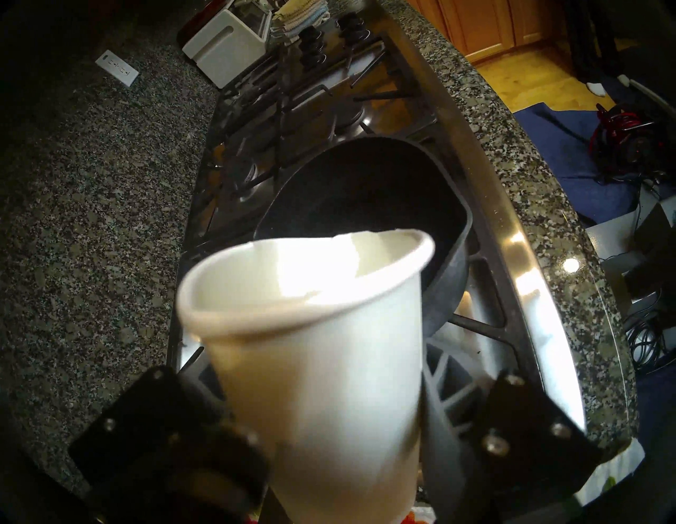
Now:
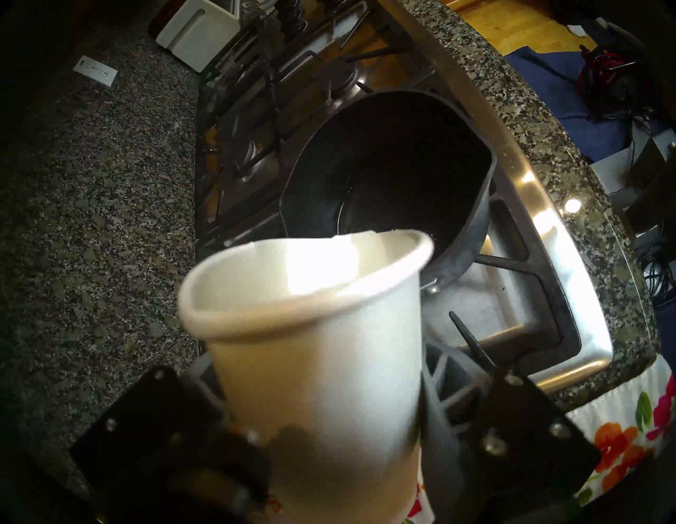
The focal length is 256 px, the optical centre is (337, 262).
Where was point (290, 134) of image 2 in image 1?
[289, 164]
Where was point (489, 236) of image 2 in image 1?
[470, 294]
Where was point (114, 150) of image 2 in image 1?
[121, 150]
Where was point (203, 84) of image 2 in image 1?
[221, 101]
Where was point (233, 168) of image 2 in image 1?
[232, 187]
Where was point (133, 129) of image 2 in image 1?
[143, 133]
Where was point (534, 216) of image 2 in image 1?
[517, 277]
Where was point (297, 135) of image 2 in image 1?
[296, 165]
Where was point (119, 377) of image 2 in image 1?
[83, 375]
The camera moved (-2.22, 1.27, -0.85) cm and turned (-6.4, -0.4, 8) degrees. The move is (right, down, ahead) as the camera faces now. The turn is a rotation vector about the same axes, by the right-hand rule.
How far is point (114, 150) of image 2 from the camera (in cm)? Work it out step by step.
In image 1: (121, 150)
Lens distortion: too large to triangulate
Depth ~ 43.5 cm
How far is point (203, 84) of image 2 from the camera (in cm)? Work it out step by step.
In image 1: (221, 101)
Lens distortion: too large to triangulate
Depth ~ 63.3 cm
